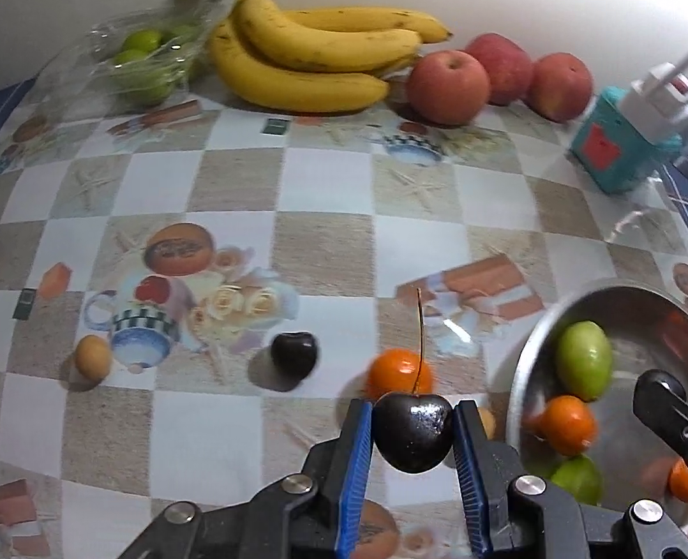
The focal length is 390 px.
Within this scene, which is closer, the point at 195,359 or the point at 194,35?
the point at 195,359

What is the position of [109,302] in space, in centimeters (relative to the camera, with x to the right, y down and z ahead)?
(-15.8, 1.2, 22.9)

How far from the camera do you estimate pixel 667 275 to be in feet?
0.899

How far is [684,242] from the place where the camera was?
29.8 centimetres

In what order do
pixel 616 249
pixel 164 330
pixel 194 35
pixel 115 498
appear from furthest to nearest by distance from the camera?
pixel 194 35
pixel 616 249
pixel 164 330
pixel 115 498

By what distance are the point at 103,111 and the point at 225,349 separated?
0.299 metres

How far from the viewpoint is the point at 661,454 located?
19.6cm

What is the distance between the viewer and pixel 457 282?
9.90 inches

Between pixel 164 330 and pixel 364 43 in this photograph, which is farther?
pixel 364 43

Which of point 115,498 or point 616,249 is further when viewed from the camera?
point 616,249

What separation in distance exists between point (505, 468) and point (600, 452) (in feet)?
0.615

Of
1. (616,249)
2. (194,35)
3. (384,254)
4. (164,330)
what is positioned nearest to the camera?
(164,330)

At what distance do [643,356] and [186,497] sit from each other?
330mm

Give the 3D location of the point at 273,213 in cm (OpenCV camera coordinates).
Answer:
(-4.9, -4.5, 26.5)

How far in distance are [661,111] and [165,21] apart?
49.7cm

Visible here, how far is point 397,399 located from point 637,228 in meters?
0.333

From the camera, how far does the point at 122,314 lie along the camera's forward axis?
0.738 feet

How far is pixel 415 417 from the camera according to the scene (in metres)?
0.112

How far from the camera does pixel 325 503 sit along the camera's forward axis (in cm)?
7.2

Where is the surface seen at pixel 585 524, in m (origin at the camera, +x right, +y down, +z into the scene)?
(0.049, 0.051, 0.058)

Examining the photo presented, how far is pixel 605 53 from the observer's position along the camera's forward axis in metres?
0.351

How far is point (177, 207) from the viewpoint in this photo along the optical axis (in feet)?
0.868

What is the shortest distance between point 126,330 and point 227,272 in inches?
3.02
